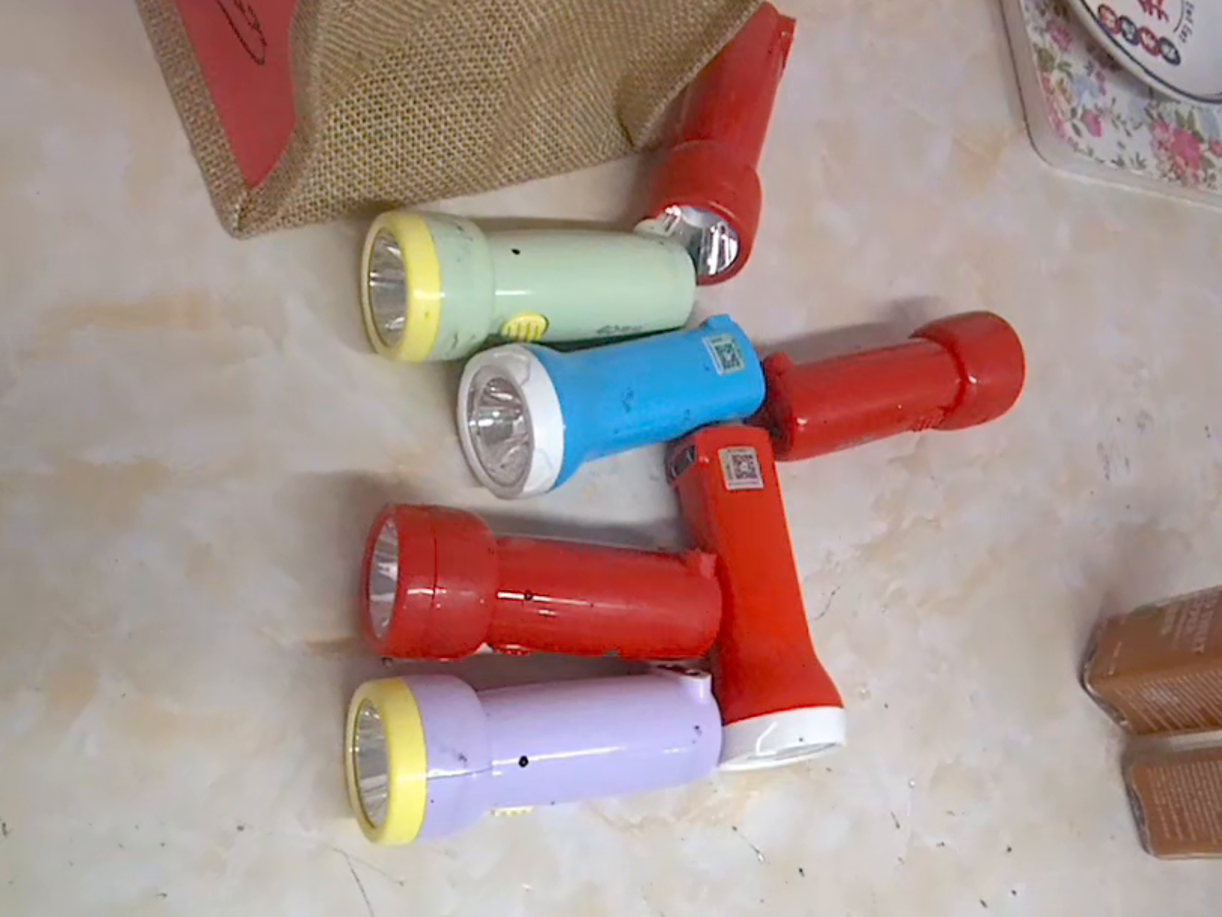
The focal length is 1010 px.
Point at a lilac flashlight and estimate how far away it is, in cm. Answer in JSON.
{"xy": [455, 755], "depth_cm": 28.5}
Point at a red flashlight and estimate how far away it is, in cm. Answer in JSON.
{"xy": [945, 378], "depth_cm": 41.3}
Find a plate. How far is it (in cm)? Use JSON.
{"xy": [1186, 39], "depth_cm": 59.6}
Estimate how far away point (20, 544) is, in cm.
29.3
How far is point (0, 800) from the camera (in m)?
0.28
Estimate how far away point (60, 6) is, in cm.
33.1
